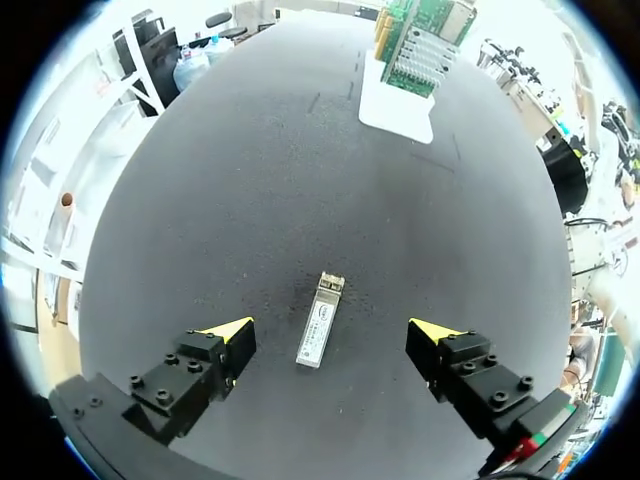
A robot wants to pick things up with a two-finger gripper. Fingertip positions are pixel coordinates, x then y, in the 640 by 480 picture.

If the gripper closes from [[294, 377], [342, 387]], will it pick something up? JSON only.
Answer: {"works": false, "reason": "misses"}

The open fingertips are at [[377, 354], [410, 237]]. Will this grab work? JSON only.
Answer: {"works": false, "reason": "misses"}

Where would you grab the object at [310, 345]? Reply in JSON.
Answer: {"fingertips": [[289, 312], [348, 328]]}

